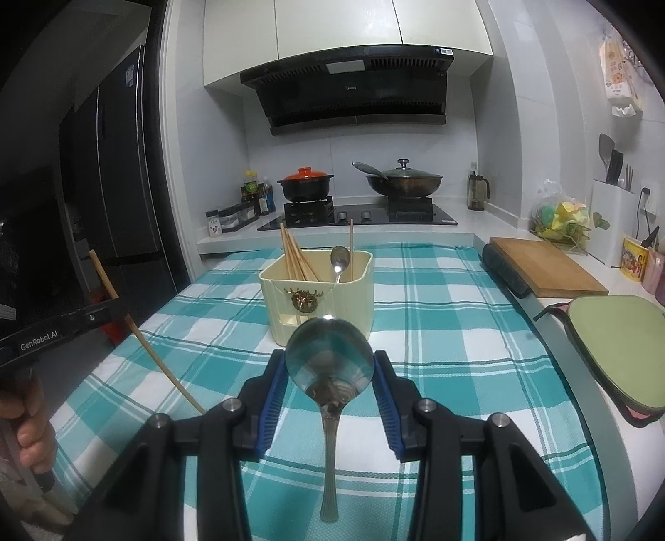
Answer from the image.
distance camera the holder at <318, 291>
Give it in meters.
0.340 m
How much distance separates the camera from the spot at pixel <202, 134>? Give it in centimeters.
86.9 cm
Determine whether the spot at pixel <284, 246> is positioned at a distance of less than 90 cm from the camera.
yes
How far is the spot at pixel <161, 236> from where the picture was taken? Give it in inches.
34.0 in
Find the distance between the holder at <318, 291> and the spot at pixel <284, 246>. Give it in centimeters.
15.5 cm
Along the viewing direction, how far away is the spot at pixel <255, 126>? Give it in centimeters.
118.9 cm
